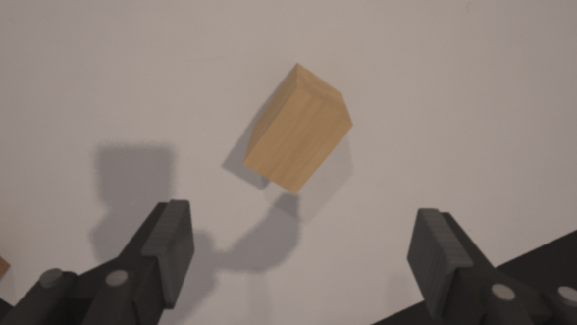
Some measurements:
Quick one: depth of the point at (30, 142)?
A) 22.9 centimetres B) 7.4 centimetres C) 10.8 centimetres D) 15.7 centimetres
A

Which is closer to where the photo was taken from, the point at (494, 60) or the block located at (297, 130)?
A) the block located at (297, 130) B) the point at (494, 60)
A

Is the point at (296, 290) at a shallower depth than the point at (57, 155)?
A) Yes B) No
B

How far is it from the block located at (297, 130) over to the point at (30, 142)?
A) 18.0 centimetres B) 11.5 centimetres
A

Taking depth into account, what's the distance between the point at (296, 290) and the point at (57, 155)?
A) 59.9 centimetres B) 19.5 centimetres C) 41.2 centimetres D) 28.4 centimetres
B

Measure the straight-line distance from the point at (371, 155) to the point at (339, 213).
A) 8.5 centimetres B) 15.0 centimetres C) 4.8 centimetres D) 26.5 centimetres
C

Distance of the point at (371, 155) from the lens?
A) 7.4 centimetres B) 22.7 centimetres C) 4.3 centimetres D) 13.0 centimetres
B

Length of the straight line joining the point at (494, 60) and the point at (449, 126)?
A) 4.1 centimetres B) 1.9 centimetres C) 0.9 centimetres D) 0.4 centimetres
A

